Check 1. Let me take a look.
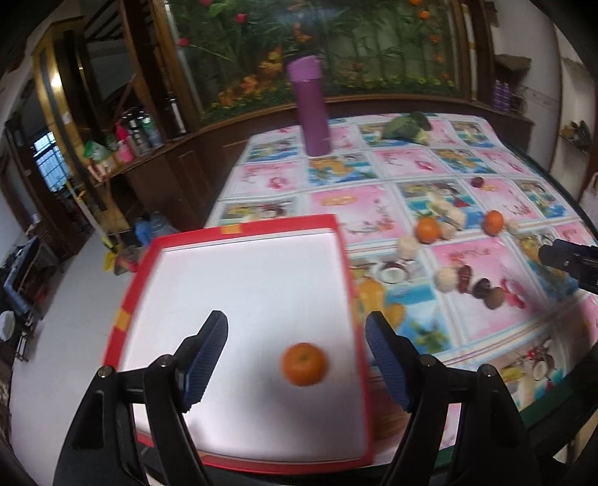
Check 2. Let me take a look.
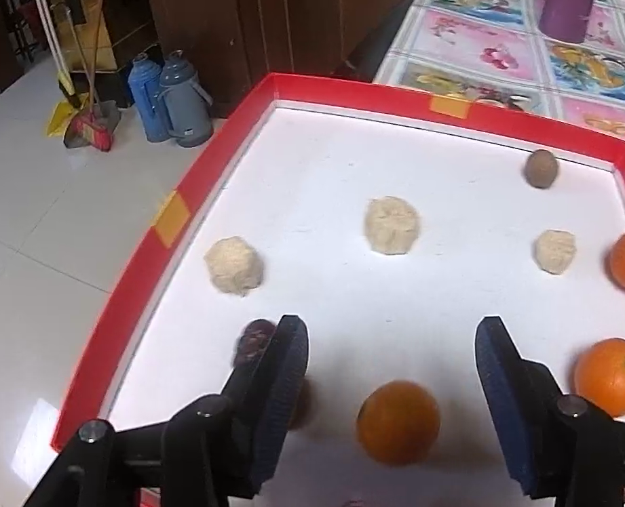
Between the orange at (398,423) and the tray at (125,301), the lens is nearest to the orange.
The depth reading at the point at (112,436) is 7.5 centimeters.
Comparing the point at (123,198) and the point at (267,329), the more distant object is the point at (123,198).
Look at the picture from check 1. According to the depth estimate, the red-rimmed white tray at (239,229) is 29.1 centimeters from the camera.
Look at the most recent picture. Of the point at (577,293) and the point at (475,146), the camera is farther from the point at (475,146).
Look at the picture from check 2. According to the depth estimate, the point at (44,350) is 108.9 centimeters from the camera.
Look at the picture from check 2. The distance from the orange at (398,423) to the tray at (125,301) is 12.5 centimeters.
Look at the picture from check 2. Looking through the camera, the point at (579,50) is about 37.1 centimeters away.
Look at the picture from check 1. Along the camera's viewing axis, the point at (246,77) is 103.4 centimeters out.
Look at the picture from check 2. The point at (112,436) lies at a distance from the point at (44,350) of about 132.4 centimeters.
